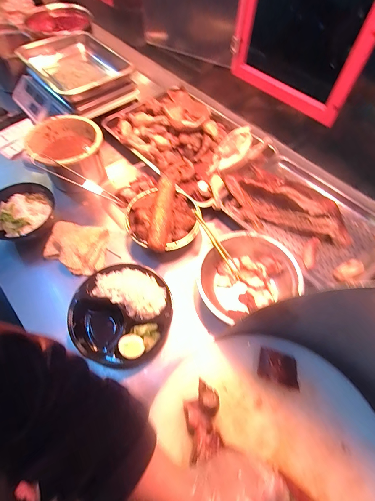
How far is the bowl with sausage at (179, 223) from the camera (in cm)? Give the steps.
Opposite edges: (125, 222), (198, 222)
Physical size ≈ 17.7 cm
Size in pixels = 198 − 125 = 73 px
Focal length ≈ 270 px
Depth = focal length × physical size ÷ size in pixels = 270 × 17.7 ÷ 73 = 65.5 cm
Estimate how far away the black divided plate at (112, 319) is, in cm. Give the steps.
Opposite edges: (67, 313), (173, 313)
Physical size ≈ 22.5 cm
Size in pixels = 173 − 67 = 106 px
Depth = focal length × physical size ÷ size in pixels = 270 × 22.5 ÷ 106 = 57.3 cm
